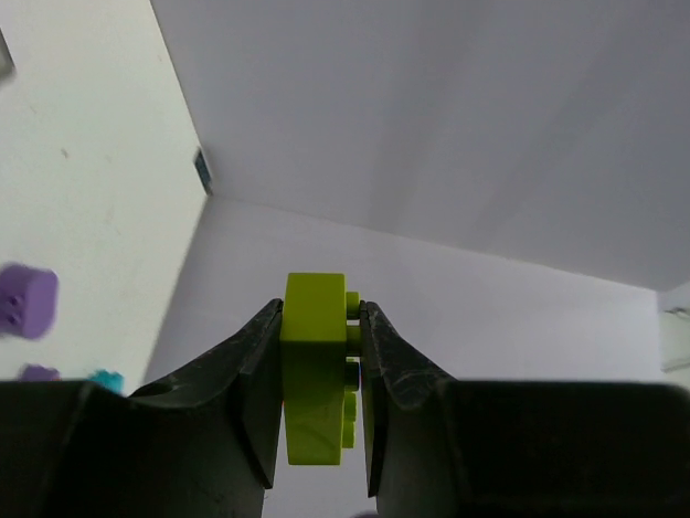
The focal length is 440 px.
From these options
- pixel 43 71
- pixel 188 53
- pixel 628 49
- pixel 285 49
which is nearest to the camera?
pixel 43 71

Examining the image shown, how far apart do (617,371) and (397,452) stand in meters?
0.96

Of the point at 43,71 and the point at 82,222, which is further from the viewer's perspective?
the point at 82,222

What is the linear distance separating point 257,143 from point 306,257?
254 millimetres

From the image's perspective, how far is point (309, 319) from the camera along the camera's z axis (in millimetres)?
129

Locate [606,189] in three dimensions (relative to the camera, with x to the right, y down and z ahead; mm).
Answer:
(389, -103, 644)

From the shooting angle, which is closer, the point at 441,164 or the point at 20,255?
the point at 20,255

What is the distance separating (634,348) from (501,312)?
10.62 inches

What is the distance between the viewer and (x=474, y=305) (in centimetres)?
85.9

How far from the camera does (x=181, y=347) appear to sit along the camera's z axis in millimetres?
779

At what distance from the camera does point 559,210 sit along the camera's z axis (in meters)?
0.71

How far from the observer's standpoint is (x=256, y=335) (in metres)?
0.11

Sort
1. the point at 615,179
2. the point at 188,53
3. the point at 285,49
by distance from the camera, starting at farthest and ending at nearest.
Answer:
the point at 615,179, the point at 188,53, the point at 285,49

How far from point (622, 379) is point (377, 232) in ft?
1.81

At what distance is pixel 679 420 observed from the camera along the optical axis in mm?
32

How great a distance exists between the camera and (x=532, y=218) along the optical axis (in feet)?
2.45

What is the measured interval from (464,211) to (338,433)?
67.9cm

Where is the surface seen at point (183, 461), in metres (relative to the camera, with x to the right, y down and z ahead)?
(-0.021, 0.026, 0.055)

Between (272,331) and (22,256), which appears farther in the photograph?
(22,256)

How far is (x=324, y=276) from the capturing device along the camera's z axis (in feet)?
0.48

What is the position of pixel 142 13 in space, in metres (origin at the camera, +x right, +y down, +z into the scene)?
(-0.228, -0.277, 0.483)

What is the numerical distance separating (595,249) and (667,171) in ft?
0.77

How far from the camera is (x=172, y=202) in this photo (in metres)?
0.68
